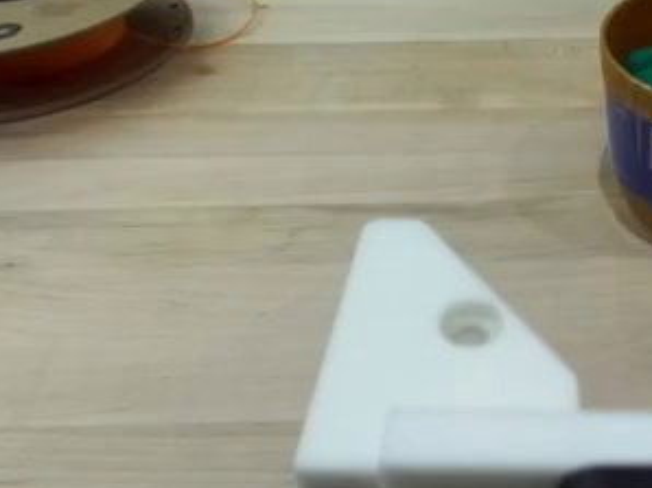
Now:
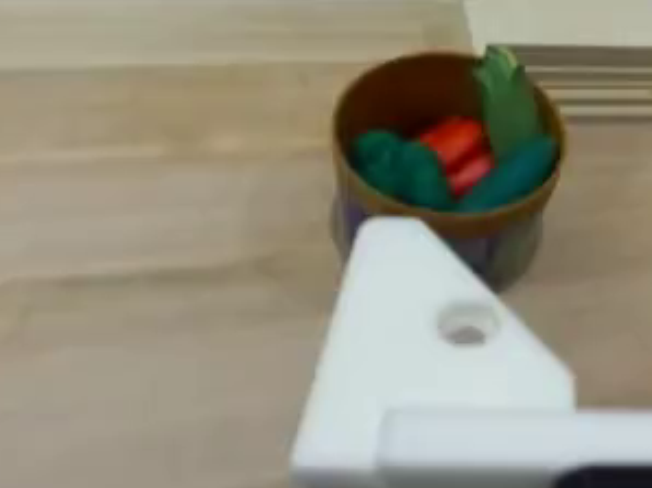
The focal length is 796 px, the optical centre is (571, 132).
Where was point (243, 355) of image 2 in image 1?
[499, 288]
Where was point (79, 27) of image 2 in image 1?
[375, 13]
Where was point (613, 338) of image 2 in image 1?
out of view
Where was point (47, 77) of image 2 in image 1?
[343, 49]
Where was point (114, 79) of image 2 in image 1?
[400, 51]
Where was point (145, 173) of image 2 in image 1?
[418, 124]
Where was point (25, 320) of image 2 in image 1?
[294, 238]
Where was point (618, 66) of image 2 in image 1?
out of view
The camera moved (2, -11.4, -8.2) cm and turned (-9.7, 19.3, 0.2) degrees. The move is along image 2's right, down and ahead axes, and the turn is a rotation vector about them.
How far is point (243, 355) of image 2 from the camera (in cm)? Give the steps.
Same point in image 1: (499, 288)
Lens distortion: small
With the camera's turn undone = (499, 288) rotated by (9.7, -19.3, -0.2) degrees = (213, 159)
Disparity in y = 159 - 355 = -196 px
Pixels from centre = 159 - 132 = 27 px
Depth = (focal length · move down - pixels from centre · move ahead) / disparity = (796 · (-11.4) - 27 · (-8.2)) / (-196) = (-9074.4 - (-221.4)) / (-196) = -8853 / (-196) = 45.2 cm
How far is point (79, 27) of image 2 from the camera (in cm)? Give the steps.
Same point in image 1: (375, 13)
Lens distortion: small
With the camera's turn undone = (375, 13) rotated by (9.7, -19.3, -0.2) degrees = (32, -162)
Disparity in y = -162 - 27 = -189 px
Pixels from centre = -162 - 132 = -294 px
Depth = (focal length · move down - pixels from centre · move ahead) / disparity = (796 · (-11.4) - (-294) · (-8.2)) / (-189) = (-9074.4 - 2410.8) / (-189) = -11485.2 / (-189) = 60.8 cm
